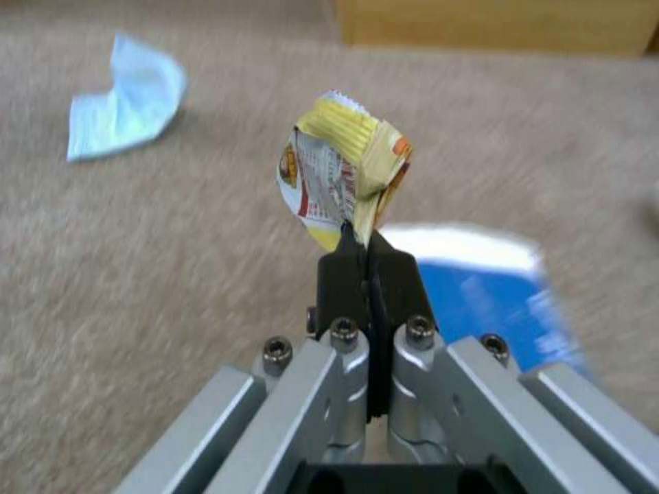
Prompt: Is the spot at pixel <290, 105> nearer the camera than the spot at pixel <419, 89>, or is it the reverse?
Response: spot at pixel <290, 105>

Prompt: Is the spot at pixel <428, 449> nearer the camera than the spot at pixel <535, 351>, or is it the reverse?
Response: spot at pixel <428, 449>

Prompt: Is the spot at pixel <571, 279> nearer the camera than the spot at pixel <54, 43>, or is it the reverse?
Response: spot at pixel <571, 279>

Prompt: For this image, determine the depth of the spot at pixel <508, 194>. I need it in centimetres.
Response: 33.2

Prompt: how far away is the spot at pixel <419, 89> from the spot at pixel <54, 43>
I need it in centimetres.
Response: 58.4

